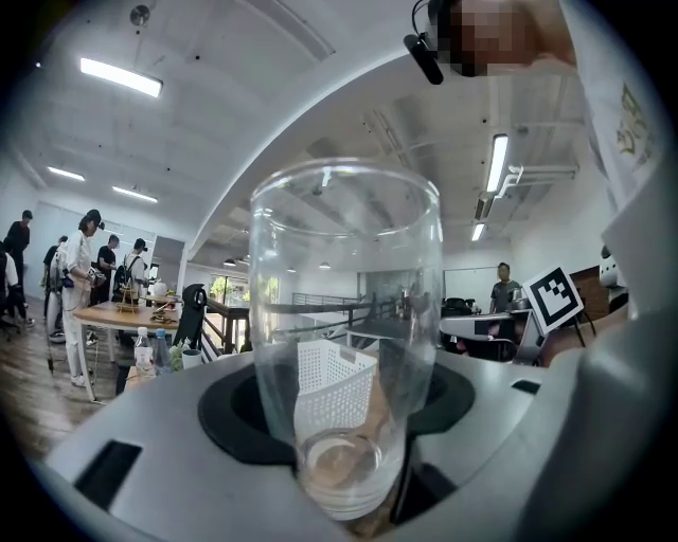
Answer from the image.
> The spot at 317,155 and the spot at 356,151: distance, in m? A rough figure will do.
0.7
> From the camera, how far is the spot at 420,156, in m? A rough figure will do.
2.2
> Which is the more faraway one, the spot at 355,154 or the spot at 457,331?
spot at 355,154
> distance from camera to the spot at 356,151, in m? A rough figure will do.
2.5
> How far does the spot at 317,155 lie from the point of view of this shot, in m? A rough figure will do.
2.5
